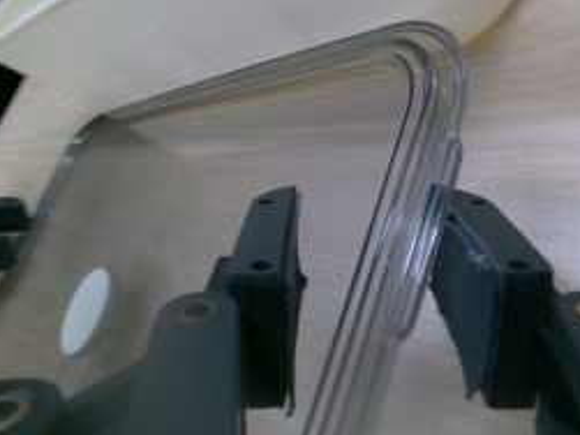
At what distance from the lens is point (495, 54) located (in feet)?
0.445

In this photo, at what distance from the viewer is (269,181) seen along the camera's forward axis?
18.4 centimetres

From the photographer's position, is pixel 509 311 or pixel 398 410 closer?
pixel 509 311

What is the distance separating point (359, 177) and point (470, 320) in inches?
3.25

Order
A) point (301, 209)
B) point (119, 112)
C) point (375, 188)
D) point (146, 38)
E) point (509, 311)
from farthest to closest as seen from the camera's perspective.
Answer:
point (119, 112)
point (146, 38)
point (301, 209)
point (375, 188)
point (509, 311)

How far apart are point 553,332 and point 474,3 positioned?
100 mm

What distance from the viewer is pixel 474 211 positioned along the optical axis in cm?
8.3

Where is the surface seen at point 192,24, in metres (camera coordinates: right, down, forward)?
(-0.033, -0.066, 0.173)

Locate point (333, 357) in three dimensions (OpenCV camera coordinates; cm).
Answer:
(1.1, 3.4, 12.2)

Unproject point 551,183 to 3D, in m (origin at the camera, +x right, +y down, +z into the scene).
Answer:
(0.060, -0.008, 0.112)

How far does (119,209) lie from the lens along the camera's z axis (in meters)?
0.260

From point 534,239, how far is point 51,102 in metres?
0.410

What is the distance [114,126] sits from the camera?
308 mm

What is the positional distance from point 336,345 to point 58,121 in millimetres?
338

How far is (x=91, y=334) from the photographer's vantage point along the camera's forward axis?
220 millimetres

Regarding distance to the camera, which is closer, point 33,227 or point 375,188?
point 375,188

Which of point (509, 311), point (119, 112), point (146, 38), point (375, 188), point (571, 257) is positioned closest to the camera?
point (509, 311)

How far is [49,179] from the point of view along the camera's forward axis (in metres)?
0.347

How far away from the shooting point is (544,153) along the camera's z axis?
0.116 m

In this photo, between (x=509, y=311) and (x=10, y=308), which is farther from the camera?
(x=10, y=308)

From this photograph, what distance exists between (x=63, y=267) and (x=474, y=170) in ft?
0.758

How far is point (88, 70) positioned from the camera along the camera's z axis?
0.827ft

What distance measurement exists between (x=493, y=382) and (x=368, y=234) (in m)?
0.064
